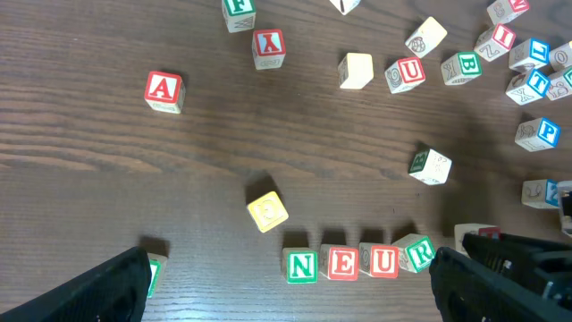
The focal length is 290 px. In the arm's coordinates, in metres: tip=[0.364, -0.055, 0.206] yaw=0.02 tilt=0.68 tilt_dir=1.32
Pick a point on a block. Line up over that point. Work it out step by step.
Block: at (266, 209)
Going straight down, the gripper lands at: (243, 233)
Offset right in the image ≈ 0.020 m
Offset up in the image ≈ 0.024 m
Image right, in the arm's axes = (cos(yaw), sin(yaw)) = (cos(0.02), sin(0.02)) = (1.000, 0.020)
Image up, in the arm's axes = (-sin(yaw), cos(yaw)) = (-0.020, 1.000)
Move = offset right · image right + offset up · image up = 0.020 · (1.000, 0.020) + 0.024 · (-0.020, 1.000) = (0.020, 0.024) m
Target = tip + move = (0.364, -0.055) + (0.020, 0.024) = (0.384, -0.031) m
Distance to move = √(0.020² + 0.024²) = 0.031 m
Lined up before moving (within 0.02 m)? 0.031 ≥ 0.02, so no
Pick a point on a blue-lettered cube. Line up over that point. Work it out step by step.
Blue-lettered cube: at (539, 189)
Going straight down, the gripper lands at: (243, 233)
Offset right in the image ≈ 0.355 m
Offset up in the image ≈ 0.054 m
Image right, in the arm's axes = (cos(yaw), sin(yaw)) = (cos(0.02), sin(0.02)) = (1.000, 0.020)
Image up, in the arm's axes = (-sin(yaw), cos(yaw)) = (-0.020, 1.000)
Move = offset right · image right + offset up · image up = 0.355 · (1.000, 0.020) + 0.054 · (-0.020, 1.000) = (0.354, 0.061) m
Target = tip + move = (0.364, -0.055) + (0.354, 0.061) = (0.718, 0.006) m
Distance to move = √(0.354² + 0.061²) = 0.359 m
Lined up before moving (within 0.02 m)? 0.359 ≥ 0.02, so no
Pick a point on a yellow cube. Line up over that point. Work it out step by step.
Yellow cube: at (356, 65)
Going straight down, the gripper lands at: (243, 233)
Offset right in the image ≈ 0.114 m
Offset up in the image ≈ 0.183 m
Image right, in the arm's axes = (cos(yaw), sin(yaw)) = (cos(0.02), sin(0.02)) = (1.000, 0.020)
Image up, in the arm's axes = (-sin(yaw), cos(yaw)) = (-0.020, 1.000)
Move = offset right · image right + offset up · image up = 0.114 · (1.000, 0.020) + 0.183 · (-0.020, 1.000) = (0.110, 0.185) m
Target = tip + move = (0.364, -0.055) + (0.110, 0.185) = (0.474, 0.130) m
Distance to move = √(0.110² + 0.185²) = 0.215 m
Lined up before moving (within 0.02 m)? 0.215 ≥ 0.02, so no
